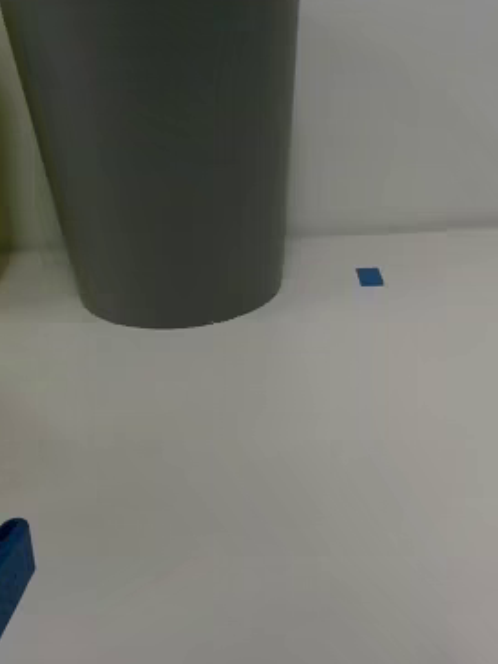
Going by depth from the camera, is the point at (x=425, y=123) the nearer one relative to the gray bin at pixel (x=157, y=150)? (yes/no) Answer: no
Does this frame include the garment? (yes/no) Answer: no
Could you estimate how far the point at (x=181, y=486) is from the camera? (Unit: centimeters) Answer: Estimated at 35.1 centimeters.
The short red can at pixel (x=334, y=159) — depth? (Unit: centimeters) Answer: I don't see a short red can.
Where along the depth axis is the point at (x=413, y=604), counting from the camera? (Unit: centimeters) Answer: Close to 27.7 centimeters.
